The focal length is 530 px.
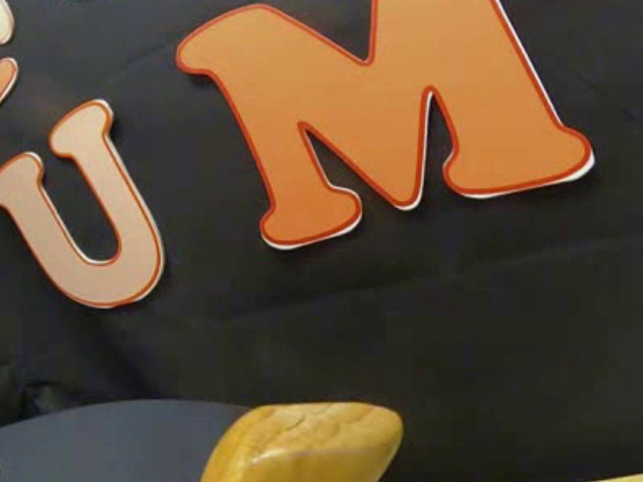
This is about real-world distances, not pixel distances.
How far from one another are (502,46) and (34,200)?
68.6 cm

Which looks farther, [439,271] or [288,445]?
[439,271]

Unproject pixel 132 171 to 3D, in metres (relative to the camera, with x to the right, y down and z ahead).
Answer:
(-0.240, -0.113, 0.647)

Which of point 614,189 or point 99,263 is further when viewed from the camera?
point 99,263

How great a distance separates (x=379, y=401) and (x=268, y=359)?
155 millimetres

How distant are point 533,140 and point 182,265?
45.5cm

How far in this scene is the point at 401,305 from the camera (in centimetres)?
57.8

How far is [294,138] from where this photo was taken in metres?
0.56

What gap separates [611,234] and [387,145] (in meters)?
0.25

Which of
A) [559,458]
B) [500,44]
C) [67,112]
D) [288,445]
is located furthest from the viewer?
[67,112]

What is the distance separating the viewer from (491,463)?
58.2cm

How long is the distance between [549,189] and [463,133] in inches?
4.14

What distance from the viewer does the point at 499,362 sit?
1.820 feet

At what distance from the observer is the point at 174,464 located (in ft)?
0.34

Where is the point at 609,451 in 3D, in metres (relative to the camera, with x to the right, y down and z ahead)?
(0.373, 0.262, 0.526)

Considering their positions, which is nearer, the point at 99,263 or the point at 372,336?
the point at 372,336

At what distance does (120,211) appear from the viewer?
0.68 meters

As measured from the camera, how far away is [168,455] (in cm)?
10.6

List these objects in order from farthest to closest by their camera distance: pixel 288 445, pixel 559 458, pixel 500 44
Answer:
pixel 559 458
pixel 500 44
pixel 288 445

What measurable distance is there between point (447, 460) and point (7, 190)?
31.75 inches

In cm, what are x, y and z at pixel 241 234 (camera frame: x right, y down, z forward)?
(-9.5, -1.0, 62.0)

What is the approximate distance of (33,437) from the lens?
0.368 ft

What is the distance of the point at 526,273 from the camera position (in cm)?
52.4
